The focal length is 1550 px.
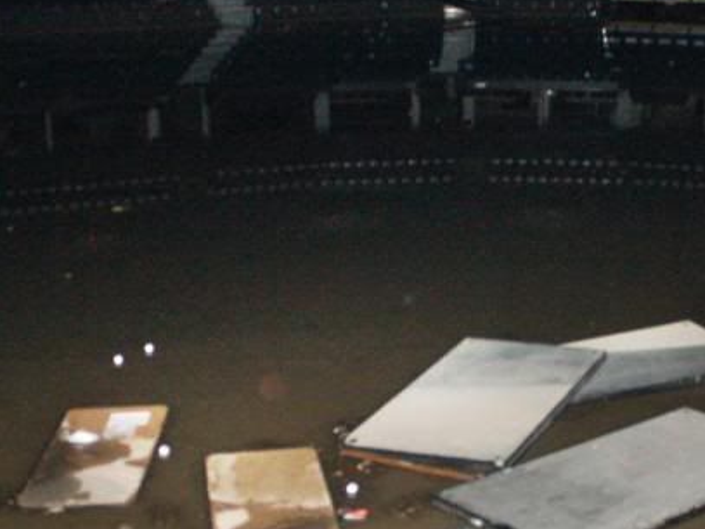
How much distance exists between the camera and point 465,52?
2676cm

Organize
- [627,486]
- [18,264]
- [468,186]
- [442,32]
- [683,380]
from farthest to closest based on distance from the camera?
[442,32], [468,186], [18,264], [683,380], [627,486]

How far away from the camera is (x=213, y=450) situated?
974 cm

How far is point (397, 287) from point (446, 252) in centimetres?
124

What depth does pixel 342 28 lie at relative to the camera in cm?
3031

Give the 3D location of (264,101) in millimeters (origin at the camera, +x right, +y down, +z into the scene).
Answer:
(-1229, -2280, 21947)

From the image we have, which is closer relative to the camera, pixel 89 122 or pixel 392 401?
pixel 392 401

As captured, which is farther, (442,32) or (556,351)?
(442,32)

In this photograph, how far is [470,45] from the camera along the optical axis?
91.0 ft

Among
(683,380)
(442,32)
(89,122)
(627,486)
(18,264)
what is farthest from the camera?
(442,32)

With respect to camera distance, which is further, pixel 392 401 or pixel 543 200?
pixel 543 200

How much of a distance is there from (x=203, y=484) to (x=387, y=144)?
10.2 m

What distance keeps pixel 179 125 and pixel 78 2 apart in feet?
35.7

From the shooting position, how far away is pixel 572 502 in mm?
8937

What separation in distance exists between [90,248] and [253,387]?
4.32m

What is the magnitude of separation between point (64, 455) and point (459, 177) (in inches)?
332

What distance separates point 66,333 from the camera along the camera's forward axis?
12134 millimetres

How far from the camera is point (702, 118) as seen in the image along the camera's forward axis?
20.4 meters

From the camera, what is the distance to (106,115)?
2115cm

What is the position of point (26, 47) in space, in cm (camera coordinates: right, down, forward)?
(-573, -382, 2796)

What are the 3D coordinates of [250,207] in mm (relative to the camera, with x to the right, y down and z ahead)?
(-1049, -587, 16131)

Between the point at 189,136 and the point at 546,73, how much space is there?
276 inches

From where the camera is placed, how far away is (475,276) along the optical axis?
1348 cm
